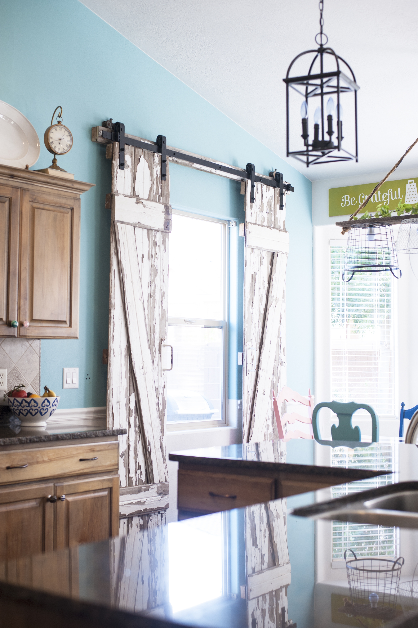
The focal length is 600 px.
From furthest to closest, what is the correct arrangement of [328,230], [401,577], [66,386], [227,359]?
[328,230]
[227,359]
[66,386]
[401,577]

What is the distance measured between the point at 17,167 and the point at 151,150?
1.11 m

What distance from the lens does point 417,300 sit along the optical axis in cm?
563

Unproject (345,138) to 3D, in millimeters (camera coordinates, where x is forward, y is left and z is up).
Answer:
(4785, -1092, 1404)

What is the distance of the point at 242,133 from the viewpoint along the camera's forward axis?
16.0ft

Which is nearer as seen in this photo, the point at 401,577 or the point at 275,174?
the point at 401,577

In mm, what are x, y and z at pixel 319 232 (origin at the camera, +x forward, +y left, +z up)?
(5820, -1069, 788)

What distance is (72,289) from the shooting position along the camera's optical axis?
10.5ft

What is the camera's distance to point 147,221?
3879 mm

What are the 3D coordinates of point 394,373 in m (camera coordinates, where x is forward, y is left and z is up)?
(5.66, -1.75, -0.56)

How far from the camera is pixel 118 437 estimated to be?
12.0 feet

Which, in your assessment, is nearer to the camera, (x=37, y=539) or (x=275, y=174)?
(x=37, y=539)

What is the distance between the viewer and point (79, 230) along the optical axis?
322 centimetres

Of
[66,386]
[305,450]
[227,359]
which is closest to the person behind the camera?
[305,450]

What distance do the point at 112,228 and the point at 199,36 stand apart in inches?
52.9

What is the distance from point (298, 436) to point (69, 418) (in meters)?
1.79

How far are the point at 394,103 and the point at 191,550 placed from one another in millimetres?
4104

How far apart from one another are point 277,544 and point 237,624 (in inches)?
15.1

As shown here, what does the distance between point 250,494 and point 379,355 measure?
395 centimetres

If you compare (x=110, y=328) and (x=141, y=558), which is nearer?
(x=141, y=558)

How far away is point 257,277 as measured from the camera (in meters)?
4.80

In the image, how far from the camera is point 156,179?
3990mm

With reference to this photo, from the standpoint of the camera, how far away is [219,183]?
462 cm
